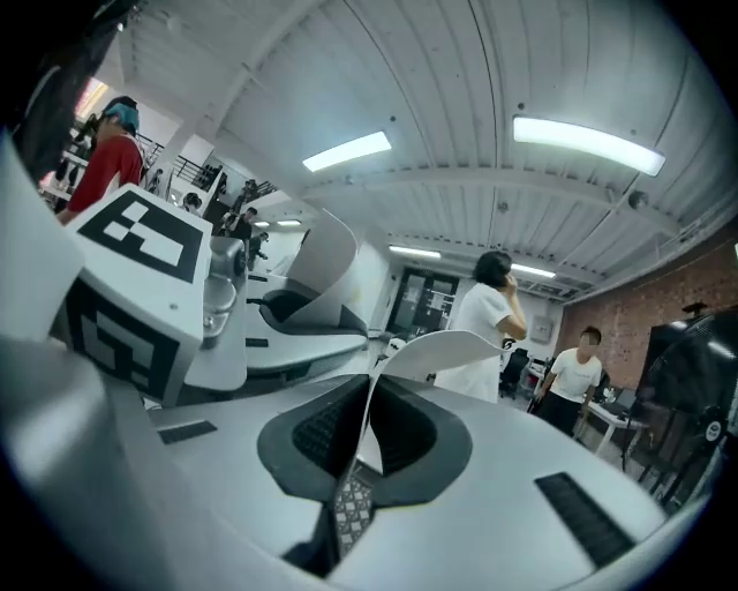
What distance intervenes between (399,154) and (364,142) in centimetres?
65.2

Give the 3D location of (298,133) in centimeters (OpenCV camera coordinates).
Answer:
(-93.3, -201.3, 174.0)

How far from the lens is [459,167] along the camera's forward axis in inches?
62.36

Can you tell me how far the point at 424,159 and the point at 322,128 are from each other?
1.279 m

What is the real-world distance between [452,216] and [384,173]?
129.9 cm

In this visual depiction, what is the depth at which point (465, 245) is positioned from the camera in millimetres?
3228

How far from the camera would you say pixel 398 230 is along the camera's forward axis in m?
3.784

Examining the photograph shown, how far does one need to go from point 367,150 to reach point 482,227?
2.234 m

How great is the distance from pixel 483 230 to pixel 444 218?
0.699 m

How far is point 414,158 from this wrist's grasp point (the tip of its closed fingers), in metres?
2.320

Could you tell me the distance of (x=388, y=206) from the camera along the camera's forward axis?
2.949m

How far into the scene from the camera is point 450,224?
9.260 feet

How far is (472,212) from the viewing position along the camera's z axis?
7.508 feet

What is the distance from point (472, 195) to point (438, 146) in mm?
854

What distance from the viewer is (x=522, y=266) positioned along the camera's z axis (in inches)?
95.58

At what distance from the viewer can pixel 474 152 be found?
1.342 meters

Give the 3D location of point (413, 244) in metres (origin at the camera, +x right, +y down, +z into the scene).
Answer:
(0.996, -0.977, 3.816)

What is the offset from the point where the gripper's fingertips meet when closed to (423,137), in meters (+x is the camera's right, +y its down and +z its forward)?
(0.563, -1.580, 1.310)

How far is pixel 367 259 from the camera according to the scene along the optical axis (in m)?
3.874

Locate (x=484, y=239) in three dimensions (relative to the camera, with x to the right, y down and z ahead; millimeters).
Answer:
(2117, -875, 2797)
